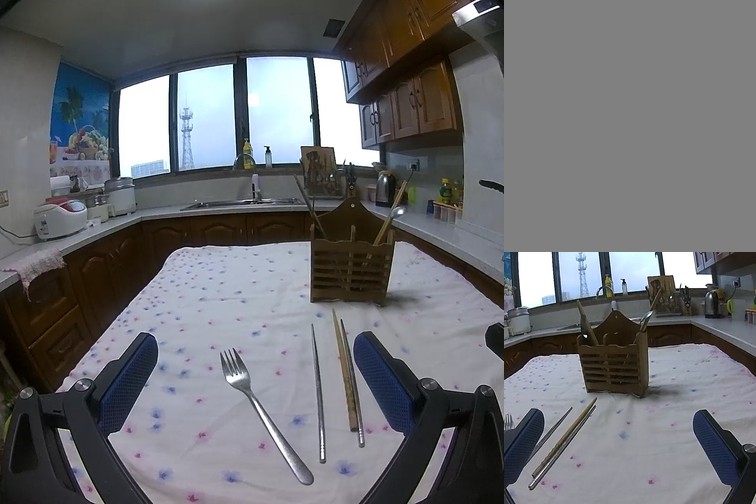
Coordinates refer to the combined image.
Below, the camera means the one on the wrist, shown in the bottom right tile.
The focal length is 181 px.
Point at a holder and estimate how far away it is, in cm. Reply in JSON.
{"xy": [615, 364], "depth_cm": 38.9}
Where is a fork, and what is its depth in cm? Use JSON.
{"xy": [508, 424], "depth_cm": 30.1}
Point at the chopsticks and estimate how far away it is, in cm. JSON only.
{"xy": [566, 440], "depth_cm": 26.4}
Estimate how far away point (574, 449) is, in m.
0.243
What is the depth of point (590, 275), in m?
2.192
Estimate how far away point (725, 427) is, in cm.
23.6
